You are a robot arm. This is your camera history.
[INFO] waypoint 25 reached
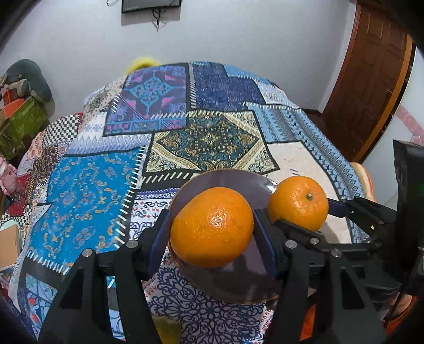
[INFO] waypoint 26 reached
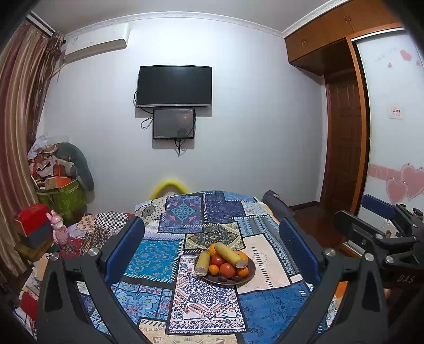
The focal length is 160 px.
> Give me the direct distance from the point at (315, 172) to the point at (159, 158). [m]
Around 2.120 metres.
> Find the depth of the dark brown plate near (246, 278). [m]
Around 0.395 metres.
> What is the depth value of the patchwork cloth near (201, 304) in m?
Around 0.298 metres.
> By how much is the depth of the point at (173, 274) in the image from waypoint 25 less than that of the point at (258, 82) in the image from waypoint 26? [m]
1.468 metres.
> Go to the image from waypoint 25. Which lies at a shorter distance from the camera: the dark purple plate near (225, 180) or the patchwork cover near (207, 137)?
The dark purple plate.
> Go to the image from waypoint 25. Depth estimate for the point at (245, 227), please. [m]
Around 0.100 metres.
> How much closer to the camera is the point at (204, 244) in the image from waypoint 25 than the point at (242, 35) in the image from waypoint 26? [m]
1.356 metres.
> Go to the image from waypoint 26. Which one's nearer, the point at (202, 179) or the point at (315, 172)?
The point at (202, 179).
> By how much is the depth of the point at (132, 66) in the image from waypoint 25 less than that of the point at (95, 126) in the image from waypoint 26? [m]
0.409 metres.
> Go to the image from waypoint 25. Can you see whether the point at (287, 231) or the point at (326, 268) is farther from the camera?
The point at (287, 231).
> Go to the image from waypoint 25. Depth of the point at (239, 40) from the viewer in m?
Around 0.985 metres.
